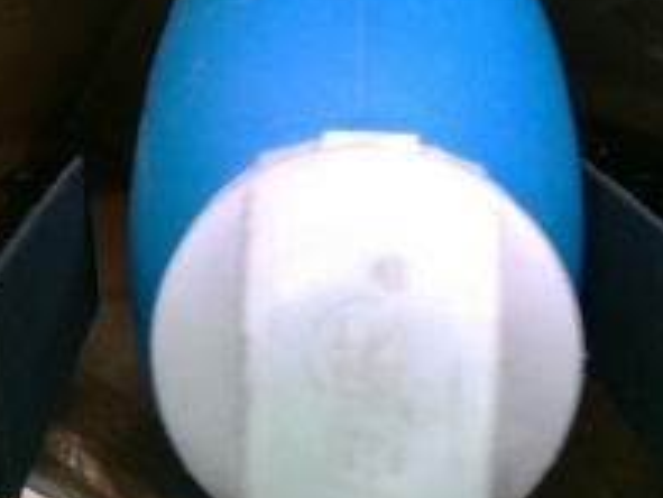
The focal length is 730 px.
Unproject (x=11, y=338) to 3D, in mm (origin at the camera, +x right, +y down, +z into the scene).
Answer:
(-34, 9, 75)

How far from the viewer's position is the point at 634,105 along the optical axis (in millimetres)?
151

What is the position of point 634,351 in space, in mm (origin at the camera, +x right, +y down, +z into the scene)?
(36, 12, 94)

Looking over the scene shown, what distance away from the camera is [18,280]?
76 mm

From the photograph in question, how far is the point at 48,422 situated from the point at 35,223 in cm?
2.4

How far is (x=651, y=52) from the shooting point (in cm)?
11.9

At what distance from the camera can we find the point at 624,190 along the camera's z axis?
0.308 ft

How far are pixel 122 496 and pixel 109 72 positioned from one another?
175 mm

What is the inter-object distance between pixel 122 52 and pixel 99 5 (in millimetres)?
35

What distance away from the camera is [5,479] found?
74 mm

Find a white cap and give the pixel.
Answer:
(355, 206)

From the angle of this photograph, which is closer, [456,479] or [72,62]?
[456,479]

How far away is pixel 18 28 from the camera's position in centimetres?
15.5

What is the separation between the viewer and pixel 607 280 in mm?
98

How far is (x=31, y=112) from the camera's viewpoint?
19.9 centimetres

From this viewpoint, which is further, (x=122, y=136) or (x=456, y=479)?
(x=122, y=136)

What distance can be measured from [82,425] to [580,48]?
0.363 ft

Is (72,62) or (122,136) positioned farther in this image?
(122,136)
